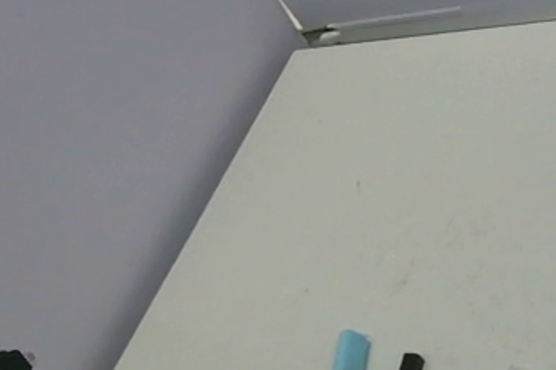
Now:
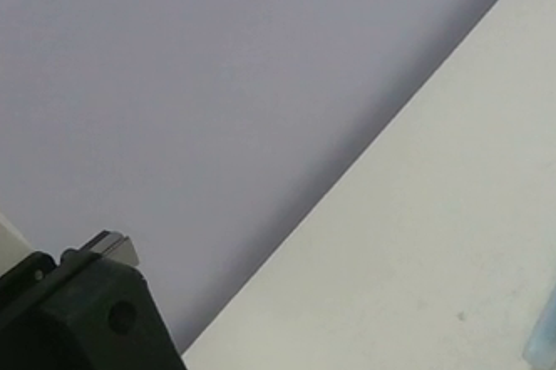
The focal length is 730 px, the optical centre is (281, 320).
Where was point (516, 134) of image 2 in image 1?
[265, 280]
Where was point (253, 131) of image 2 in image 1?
[24, 330]
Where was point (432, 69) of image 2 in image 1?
[183, 242]
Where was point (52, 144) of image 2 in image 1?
out of view
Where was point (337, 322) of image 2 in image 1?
out of view
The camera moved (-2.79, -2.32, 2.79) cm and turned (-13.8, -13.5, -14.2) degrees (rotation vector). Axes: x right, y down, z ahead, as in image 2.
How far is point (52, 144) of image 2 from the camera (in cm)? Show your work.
In image 1: out of view, so can't triangulate
Depth ≈ 59.7 cm
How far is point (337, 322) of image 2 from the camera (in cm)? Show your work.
In image 1: out of view, so can't triangulate
Depth ≈ 63.5 cm
